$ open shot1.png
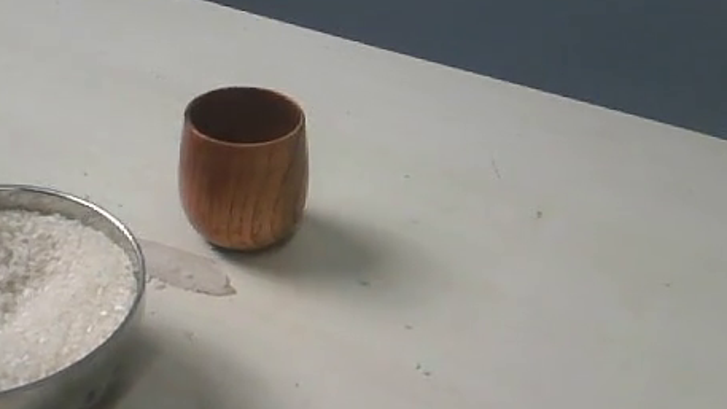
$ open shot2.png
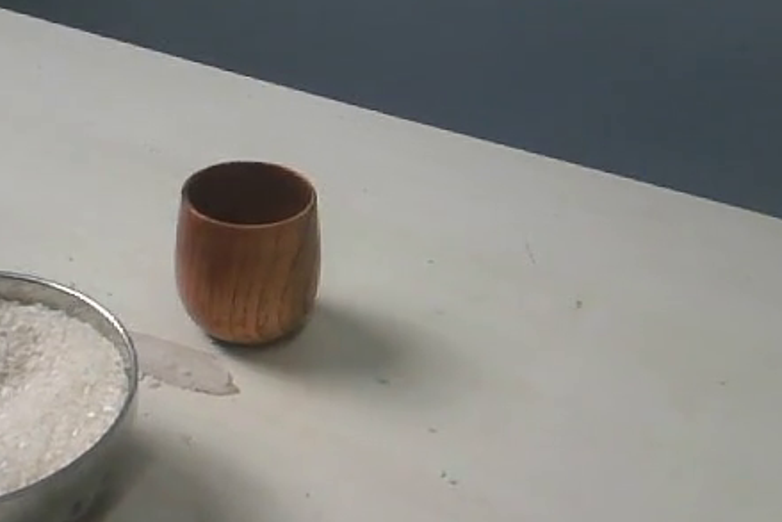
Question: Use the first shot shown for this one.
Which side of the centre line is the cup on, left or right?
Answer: left

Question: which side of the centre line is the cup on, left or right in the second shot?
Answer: left

